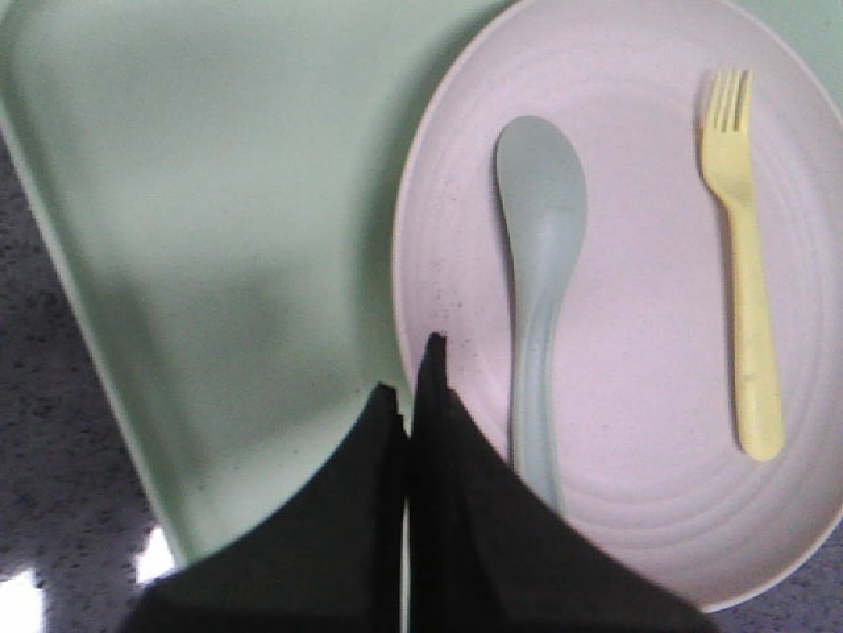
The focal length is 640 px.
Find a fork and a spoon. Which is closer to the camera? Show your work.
Fork: at (743, 318), depth ≈ 27.0 cm
Spoon: at (539, 264), depth ≈ 23.3 cm
Depths: 23.3 < 27.0
Closer: spoon
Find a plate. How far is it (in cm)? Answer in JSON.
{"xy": [632, 199], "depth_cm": 26.5}
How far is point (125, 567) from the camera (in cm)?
18.6
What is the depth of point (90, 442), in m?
0.185
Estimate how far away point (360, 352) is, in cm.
21.6
